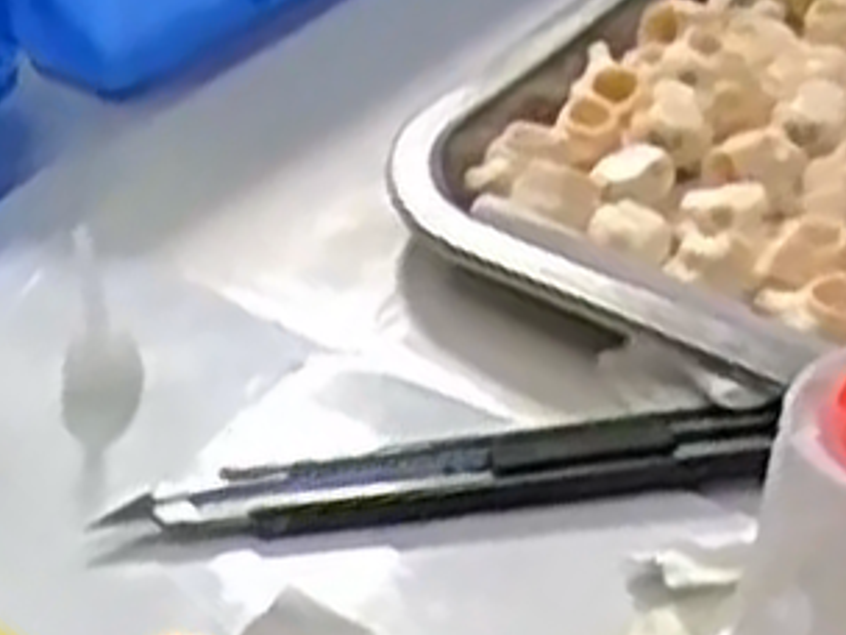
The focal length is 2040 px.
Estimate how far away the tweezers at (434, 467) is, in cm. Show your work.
Opposite edges: (89, 524), (774, 437)
Real size across the view ≈ 13.5 cm
Size in pixels = √((774 − 89)² + (524 − 437)²) = 691 px
Distance = focal length × real size / size in pixels = 2040 × 13.5 / 691 = 39.9 cm
